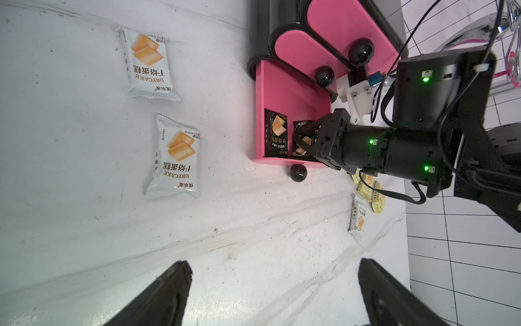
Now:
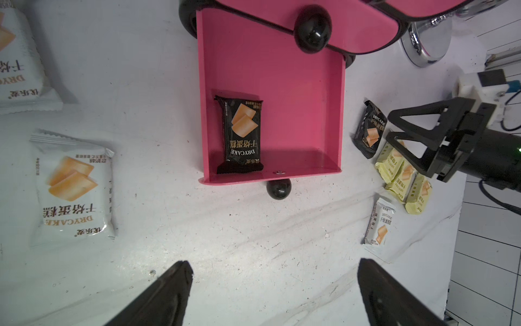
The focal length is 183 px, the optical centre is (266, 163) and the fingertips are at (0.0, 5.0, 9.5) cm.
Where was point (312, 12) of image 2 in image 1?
[324, 68]
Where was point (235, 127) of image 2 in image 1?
[274, 128]
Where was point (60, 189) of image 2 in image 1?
[174, 151]
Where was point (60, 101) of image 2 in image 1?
[178, 97]
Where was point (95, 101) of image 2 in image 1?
[193, 102]
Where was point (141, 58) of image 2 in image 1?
[218, 81]
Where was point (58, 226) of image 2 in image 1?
[169, 177]
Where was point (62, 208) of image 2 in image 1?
[173, 165]
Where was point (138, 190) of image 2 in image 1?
[210, 165]
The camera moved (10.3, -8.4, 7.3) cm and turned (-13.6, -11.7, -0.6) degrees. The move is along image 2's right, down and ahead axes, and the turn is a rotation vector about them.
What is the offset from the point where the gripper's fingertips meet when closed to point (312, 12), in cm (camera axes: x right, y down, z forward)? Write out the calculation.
Same point in image 1: (324, 68)
Lens distortion: small
Corrected for the turn = (324, 68) rotated by (13.6, 11.7, 0.6) degrees = (387, -10)
Shift in x = 387 - 312 = 75 px
Pixels from centre = 387 - 266 = 121 px
Depth = (focal length * move right - pixels from centre * move ahead) / shift = (183 * 10.3 - 121 * 7.3) / 75 = (1884.9 - 883.3) / 75 = 1001.6 / 75 = 13.4 cm
Right of the camera: about 3.3 cm
Down from the camera: about -10.4 cm
From the fingertips = (right, down, depth) - fingertips = (3.3, -10.4, 13.4) - (0.0, 5.0, 9.5) = (3.3, -15.4, 3.9) cm
Between the fingers? no
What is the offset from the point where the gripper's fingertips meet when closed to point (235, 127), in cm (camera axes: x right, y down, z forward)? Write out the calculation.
Same point in image 1: (274, 128)
Lens distortion: small
Corrected for the turn = (274, 128) rotated by (13.6, 11.7, 0.6) degrees = (315, 78)
Shift in x = 315 - 235 = 80 px
Pixels from centre = 315 - 266 = 49 px
Depth = (focal length * move right - pixels from centre * move ahead) / shift = (183 * 10.3 - 49 * 7.3) / 80 = (1884.9 - 357.7) / 80 = 1527.2 / 80 = 19.1 cm
Right of the camera: about -3.2 cm
Down from the camera: about -3.5 cm
From the fingertips = (right, down, depth) - fingertips = (-3.2, -3.5, 19.1) - (0.0, 5.0, 9.5) = (-3.2, -8.5, 9.6) cm
Between the fingers? no
